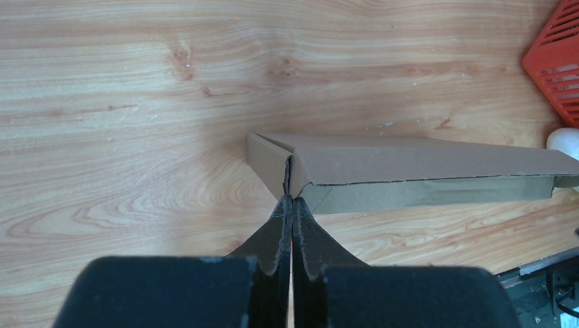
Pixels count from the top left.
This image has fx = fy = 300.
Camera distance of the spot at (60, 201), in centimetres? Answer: 22.9 centimetres from the camera.
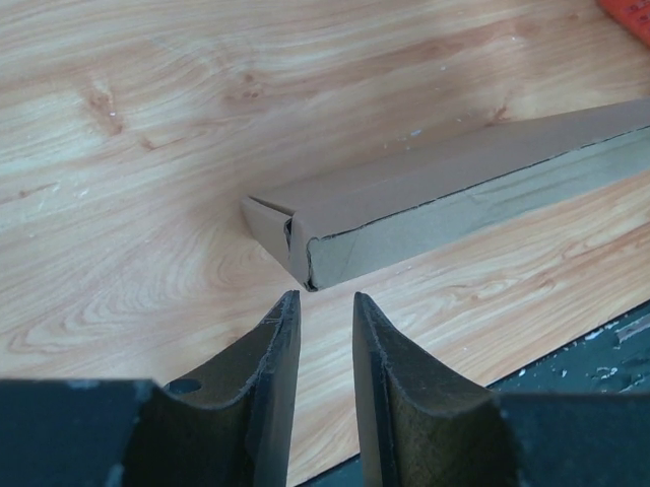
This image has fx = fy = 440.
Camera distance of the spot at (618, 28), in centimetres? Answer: 37.1 centimetres from the camera.
